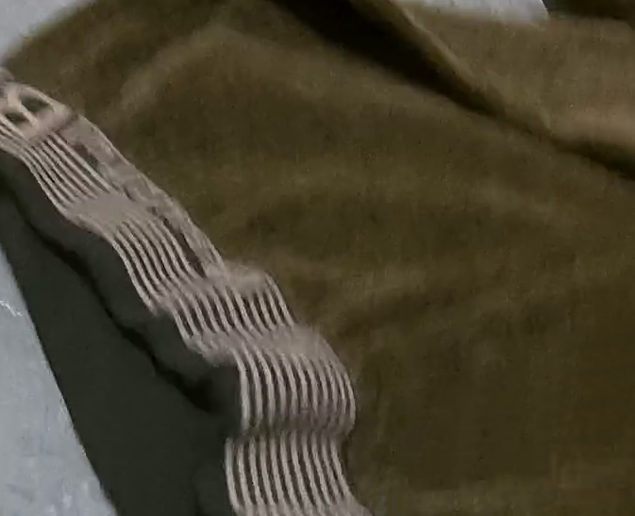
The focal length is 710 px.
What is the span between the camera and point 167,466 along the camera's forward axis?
0.166m

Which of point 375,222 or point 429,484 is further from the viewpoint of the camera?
point 375,222

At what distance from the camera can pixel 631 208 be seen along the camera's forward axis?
255mm

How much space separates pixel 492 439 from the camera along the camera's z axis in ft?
0.631

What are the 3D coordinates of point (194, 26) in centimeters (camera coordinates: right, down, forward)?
(-4.9, -10.1, 28.9)

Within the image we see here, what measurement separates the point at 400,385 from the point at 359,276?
40 mm

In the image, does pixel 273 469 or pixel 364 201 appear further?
pixel 364 201

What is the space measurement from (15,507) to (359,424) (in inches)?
3.92

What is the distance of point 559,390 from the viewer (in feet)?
0.680

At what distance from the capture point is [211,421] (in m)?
0.169

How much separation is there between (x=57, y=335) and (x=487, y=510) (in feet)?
0.440

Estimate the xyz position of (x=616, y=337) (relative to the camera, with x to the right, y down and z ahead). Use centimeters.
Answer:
(10.3, 2.3, 22.3)

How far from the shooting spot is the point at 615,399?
21.0 cm

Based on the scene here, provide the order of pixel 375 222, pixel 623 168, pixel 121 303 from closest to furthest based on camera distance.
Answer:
1. pixel 121 303
2. pixel 375 222
3. pixel 623 168

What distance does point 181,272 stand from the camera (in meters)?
0.204

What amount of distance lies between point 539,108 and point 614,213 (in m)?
0.065

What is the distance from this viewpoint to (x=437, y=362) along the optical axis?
0.203 metres

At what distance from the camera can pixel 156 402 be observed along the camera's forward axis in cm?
17.6

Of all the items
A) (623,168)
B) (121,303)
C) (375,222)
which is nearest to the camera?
(121,303)

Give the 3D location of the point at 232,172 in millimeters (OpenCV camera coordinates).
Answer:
(-29, -30, 242)

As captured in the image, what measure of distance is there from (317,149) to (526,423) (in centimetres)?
12.1

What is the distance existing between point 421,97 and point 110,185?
0.139m

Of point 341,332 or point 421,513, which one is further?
point 341,332
